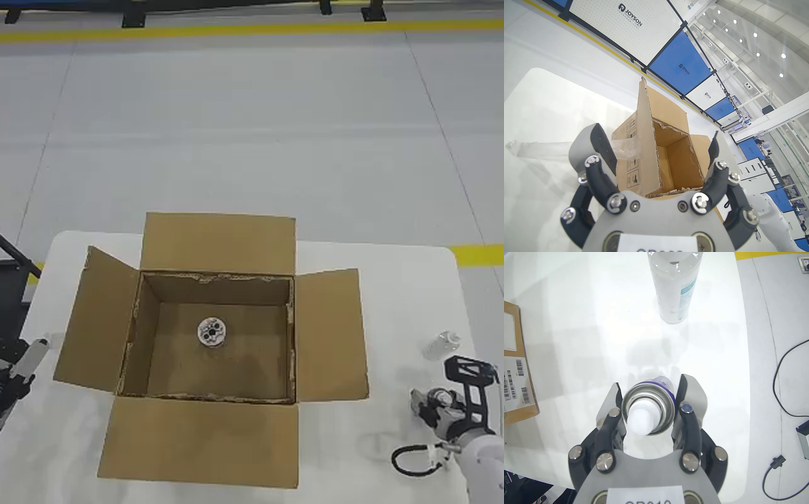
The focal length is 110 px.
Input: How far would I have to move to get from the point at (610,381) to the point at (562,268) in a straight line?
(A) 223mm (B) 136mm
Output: A
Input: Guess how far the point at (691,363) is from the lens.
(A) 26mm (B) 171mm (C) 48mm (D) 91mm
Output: B
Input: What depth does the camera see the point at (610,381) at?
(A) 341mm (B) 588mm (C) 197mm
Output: C
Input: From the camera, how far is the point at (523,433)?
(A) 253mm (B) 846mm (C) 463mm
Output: A
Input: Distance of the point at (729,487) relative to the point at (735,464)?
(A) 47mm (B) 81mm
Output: A
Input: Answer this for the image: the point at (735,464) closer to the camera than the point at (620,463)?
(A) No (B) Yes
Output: A
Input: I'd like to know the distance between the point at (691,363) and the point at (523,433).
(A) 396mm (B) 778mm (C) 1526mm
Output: A
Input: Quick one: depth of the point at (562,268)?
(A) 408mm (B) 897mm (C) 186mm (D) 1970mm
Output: C
